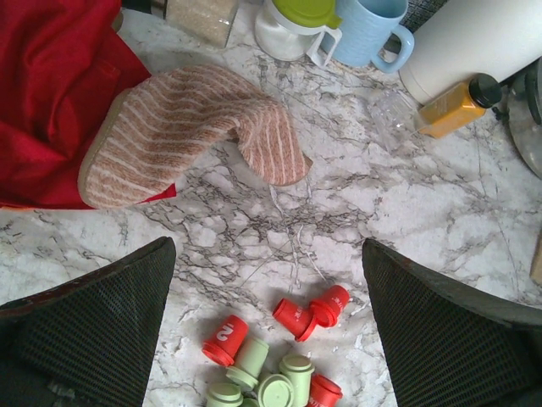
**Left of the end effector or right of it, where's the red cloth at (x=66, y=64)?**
left

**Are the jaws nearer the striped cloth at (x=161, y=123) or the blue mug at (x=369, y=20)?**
the striped cloth

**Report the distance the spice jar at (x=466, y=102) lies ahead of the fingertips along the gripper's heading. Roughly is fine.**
30 centimetres

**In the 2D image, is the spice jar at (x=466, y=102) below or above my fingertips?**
above

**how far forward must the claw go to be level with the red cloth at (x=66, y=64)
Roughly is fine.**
21 centimetres

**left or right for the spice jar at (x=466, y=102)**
right

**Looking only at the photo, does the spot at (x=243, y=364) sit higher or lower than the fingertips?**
lower

